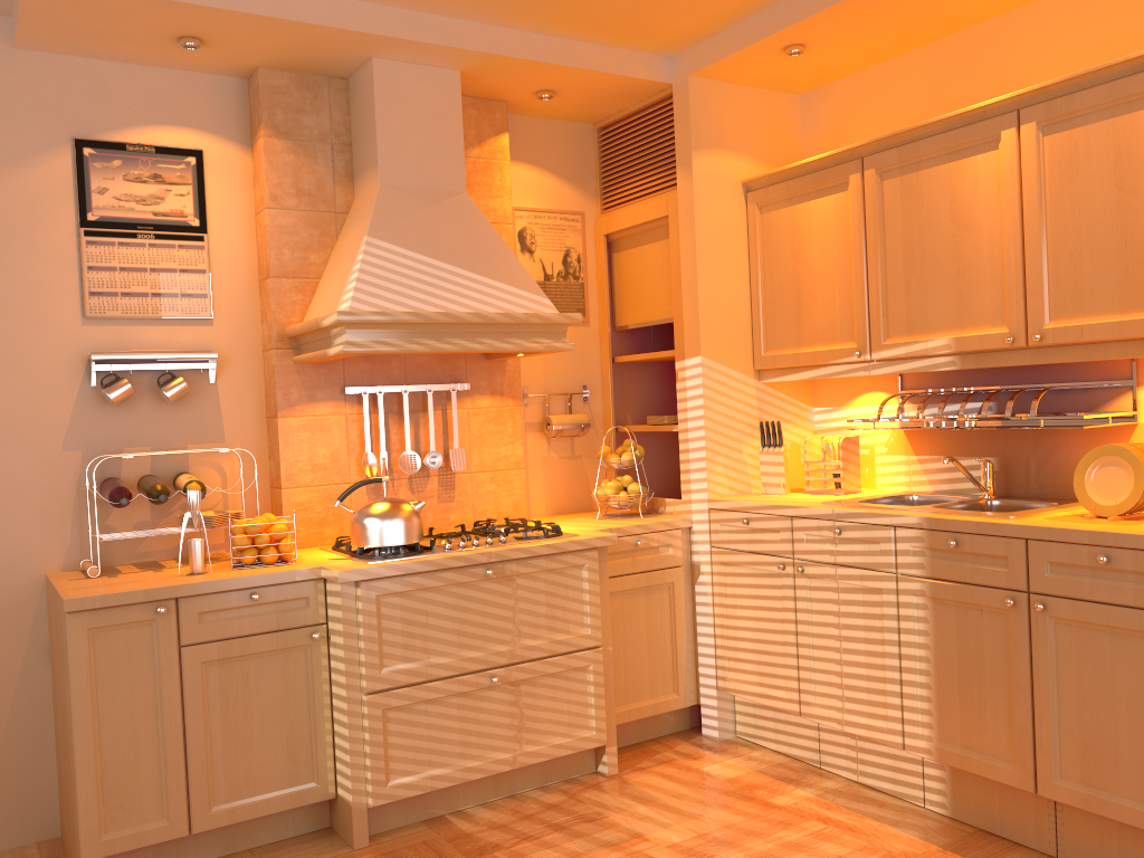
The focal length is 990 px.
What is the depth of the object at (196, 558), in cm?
310.8
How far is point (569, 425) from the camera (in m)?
4.217
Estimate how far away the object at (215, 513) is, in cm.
339.5
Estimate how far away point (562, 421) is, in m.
4.210
